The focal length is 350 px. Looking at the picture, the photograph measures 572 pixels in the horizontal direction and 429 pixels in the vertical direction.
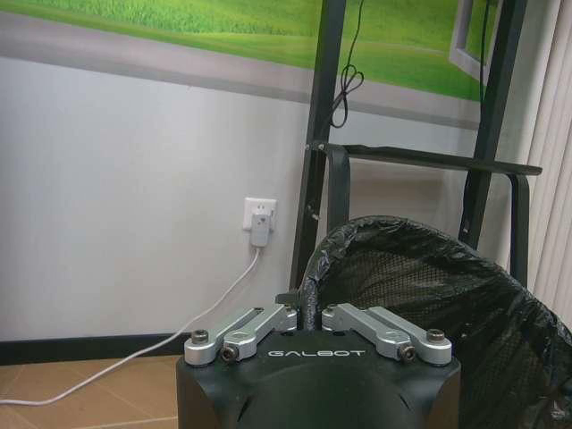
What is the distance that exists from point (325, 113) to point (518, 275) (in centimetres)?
61.7

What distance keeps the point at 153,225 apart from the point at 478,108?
100.3 cm

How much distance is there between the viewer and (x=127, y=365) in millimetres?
854

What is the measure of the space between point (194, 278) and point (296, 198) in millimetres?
340

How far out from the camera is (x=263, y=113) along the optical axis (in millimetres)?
877

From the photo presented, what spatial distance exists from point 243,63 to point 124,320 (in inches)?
27.65

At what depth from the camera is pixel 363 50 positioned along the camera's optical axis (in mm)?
922

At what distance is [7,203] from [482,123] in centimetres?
119.1

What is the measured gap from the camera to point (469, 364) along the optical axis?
0.281 metres

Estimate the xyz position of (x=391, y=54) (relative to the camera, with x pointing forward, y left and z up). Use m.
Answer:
(0.948, -0.283, 0.447)

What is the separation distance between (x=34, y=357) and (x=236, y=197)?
0.612 m

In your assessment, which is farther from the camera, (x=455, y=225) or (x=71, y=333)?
(x=455, y=225)

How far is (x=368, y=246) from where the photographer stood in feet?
0.863

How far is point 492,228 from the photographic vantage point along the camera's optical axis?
104.3 centimetres

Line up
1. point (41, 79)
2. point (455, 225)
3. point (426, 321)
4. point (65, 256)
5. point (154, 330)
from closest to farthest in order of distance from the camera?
point (426, 321) < point (41, 79) < point (65, 256) < point (154, 330) < point (455, 225)

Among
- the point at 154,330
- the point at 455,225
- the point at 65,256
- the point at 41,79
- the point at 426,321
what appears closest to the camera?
the point at 426,321

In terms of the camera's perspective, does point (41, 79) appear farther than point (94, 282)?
No

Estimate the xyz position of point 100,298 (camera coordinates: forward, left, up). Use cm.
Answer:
(84.9, 45.8, -19.6)

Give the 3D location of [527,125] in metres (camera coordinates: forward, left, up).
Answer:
(0.961, -0.665, 0.259)

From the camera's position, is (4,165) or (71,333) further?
(71,333)

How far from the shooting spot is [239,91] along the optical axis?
0.851m

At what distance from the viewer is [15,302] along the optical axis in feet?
2.609

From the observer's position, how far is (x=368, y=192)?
1008 millimetres
